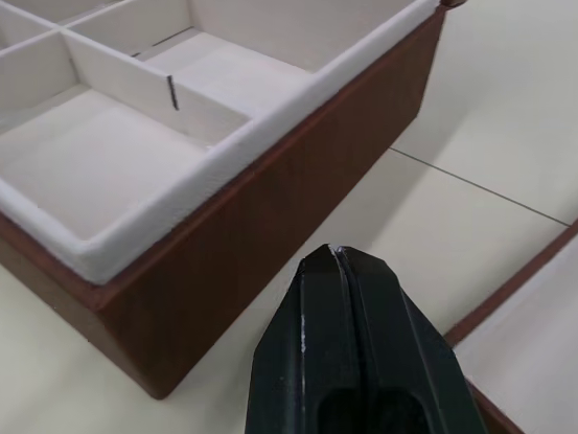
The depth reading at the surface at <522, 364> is 11.4 cm.
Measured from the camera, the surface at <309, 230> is 14.5 cm away.
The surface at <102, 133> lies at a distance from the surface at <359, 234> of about 11.3 cm.
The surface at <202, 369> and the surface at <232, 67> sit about 15.0 cm from each other.
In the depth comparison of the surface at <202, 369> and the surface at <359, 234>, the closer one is the surface at <202, 369>.
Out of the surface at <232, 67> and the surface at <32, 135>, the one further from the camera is the surface at <232, 67>.
